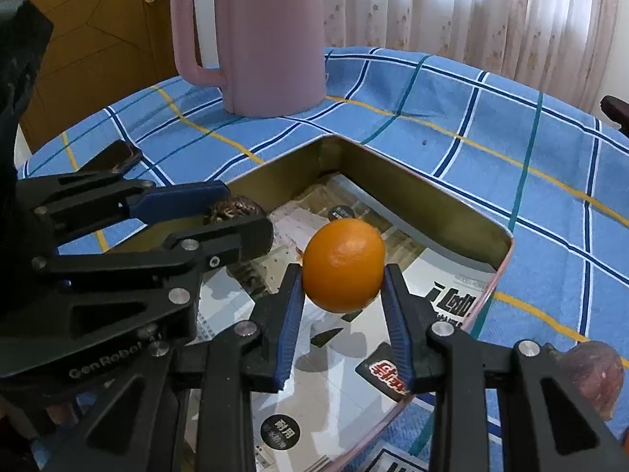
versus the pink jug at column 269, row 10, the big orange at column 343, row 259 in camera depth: closer
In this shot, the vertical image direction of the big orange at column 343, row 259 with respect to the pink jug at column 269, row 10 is down.
